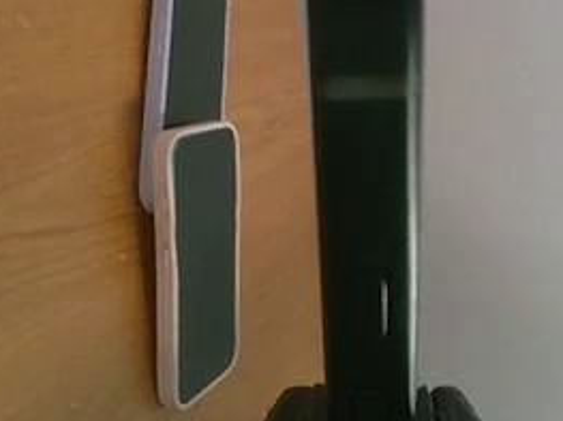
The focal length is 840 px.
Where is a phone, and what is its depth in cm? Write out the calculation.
Position in the image: (198, 182)
Opposite edges: (198, 127), (198, 400)
Apparent size = 400 - 127 = 273 px
True size: about 15.3 cm
Distance from the camera = focal length * true size / apparent size = 840 * 15.3 / 273 = 47.1 cm
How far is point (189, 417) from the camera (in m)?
0.47
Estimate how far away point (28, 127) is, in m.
0.36
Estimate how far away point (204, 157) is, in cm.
45.4
